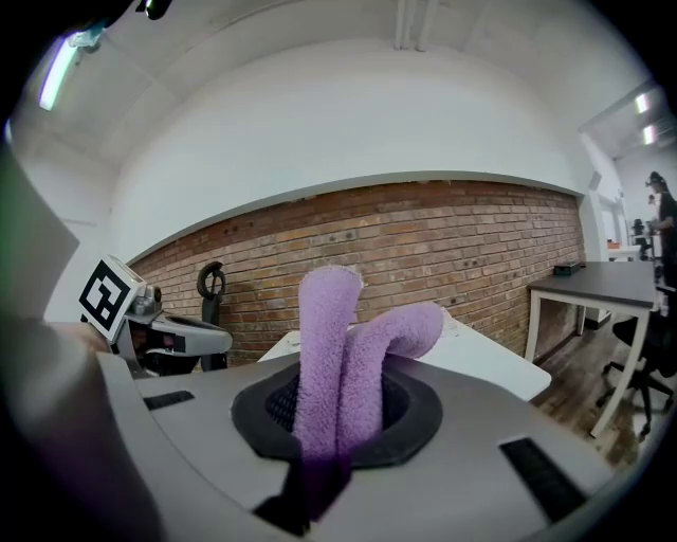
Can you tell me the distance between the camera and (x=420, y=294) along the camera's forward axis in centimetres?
76.1

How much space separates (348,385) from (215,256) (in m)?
1.13

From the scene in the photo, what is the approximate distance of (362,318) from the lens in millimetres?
784

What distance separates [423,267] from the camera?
0.76m

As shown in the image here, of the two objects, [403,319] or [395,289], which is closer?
[403,319]

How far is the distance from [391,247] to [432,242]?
219 millimetres

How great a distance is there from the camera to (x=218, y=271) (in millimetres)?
681

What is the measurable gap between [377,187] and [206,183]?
97.2cm

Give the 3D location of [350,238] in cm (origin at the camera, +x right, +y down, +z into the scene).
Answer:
(4.7, -16.0, 78.7)

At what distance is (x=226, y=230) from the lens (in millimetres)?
843

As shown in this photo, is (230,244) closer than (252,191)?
No

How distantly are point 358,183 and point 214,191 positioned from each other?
0.78 m

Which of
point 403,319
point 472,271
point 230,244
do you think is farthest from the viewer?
point 230,244

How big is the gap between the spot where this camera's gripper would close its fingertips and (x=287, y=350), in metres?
0.58

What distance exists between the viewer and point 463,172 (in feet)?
2.01

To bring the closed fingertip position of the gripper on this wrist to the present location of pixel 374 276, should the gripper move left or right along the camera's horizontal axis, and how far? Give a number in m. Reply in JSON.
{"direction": "right", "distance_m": 0.174}

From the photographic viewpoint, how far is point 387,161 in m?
0.63

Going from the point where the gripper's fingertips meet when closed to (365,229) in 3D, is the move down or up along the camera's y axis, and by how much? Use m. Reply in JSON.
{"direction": "up", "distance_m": 0.262}

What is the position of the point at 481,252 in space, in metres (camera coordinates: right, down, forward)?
(0.796, -0.104, 0.730)

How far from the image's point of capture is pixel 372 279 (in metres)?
0.78

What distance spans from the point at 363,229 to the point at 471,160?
2.305 feet

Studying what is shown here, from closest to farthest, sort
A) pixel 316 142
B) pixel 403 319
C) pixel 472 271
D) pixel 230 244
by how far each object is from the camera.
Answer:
pixel 403 319 < pixel 316 142 < pixel 472 271 < pixel 230 244

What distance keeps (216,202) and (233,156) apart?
0.931 ft

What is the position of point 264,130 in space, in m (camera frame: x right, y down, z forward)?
(-0.420, -0.772, 0.662)

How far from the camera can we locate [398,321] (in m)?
0.08

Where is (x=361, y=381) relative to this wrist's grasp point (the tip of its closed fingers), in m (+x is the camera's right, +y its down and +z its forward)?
(0.016, -0.003, -0.044)

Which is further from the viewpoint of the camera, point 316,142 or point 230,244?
point 230,244
